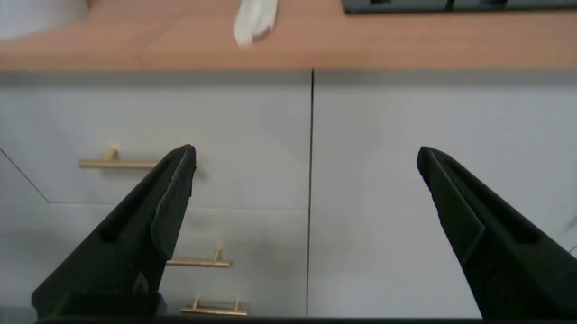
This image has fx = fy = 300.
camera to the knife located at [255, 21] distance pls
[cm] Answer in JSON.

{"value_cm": 28.2}

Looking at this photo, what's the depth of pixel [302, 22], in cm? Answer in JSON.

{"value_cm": 30.6}

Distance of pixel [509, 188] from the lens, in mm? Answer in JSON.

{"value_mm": 461}

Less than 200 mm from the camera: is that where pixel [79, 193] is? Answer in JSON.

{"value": false}

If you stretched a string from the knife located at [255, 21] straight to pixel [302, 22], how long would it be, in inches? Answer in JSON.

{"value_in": 2.1}

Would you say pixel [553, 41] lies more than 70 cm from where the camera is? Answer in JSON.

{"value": false}

